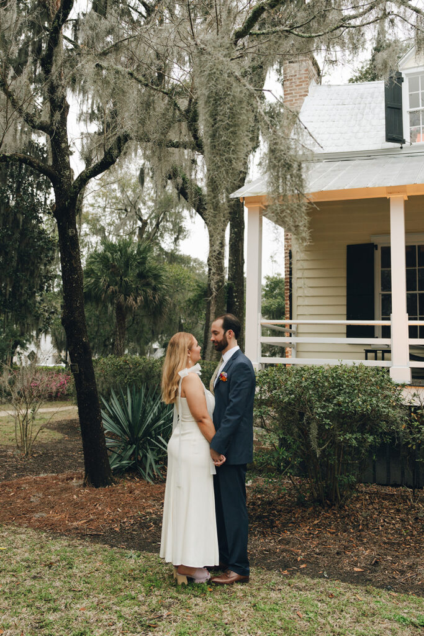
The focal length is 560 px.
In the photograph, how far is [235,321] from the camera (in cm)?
414

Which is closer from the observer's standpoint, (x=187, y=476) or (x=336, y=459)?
(x=187, y=476)

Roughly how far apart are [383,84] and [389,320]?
4.79 m

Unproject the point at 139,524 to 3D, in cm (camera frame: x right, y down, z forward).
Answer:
(-72, 207, 563)

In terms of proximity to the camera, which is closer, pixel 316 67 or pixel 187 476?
pixel 187 476

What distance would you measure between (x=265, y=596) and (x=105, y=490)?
351cm

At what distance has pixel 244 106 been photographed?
16.2ft

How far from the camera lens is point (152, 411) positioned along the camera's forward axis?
7812 mm

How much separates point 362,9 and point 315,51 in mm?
625

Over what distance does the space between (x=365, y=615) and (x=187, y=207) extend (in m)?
10.8

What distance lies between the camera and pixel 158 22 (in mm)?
6402

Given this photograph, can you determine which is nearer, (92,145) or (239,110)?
(239,110)

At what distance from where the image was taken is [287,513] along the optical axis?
5699mm

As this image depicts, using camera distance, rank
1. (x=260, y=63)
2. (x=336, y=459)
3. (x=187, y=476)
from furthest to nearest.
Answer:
(x=260, y=63), (x=336, y=459), (x=187, y=476)

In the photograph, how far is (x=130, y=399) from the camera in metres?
7.71

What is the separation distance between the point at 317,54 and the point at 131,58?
2211 mm

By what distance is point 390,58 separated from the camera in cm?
637

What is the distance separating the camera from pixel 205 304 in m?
27.6

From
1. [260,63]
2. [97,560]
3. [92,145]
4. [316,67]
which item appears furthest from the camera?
[316,67]

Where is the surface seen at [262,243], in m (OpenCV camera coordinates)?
(0.74, -1.09, 8.16)

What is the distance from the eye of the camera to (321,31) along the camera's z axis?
620 cm

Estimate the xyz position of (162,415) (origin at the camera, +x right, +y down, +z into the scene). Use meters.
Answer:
(-0.69, 1.38, 7.91)

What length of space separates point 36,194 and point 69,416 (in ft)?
21.0
